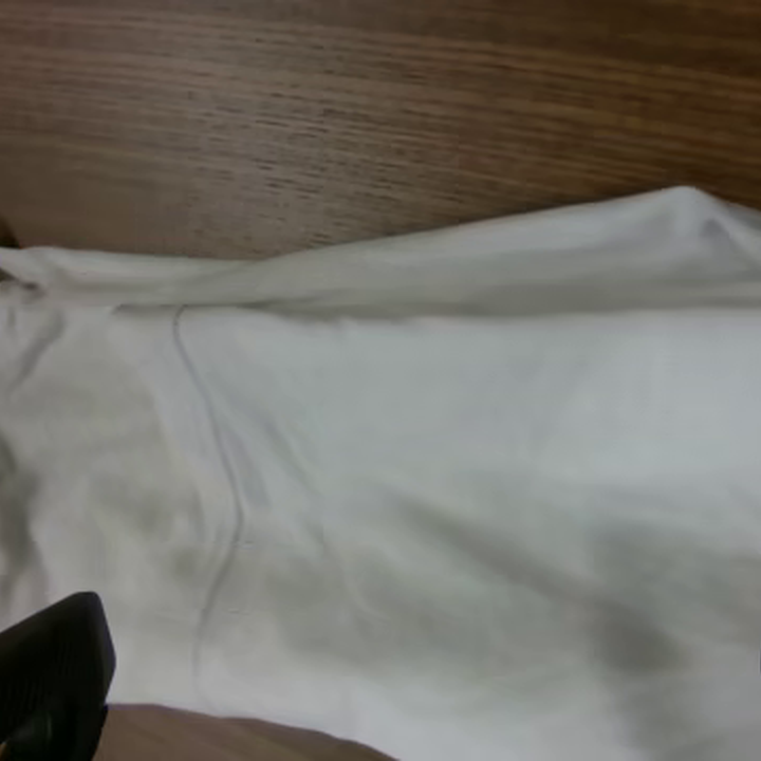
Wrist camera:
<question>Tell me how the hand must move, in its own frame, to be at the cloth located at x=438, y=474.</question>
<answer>left 4 millimeters, down 35 millimeters, forward 95 millimeters</answer>
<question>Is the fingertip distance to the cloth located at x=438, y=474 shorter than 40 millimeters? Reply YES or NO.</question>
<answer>NO</answer>
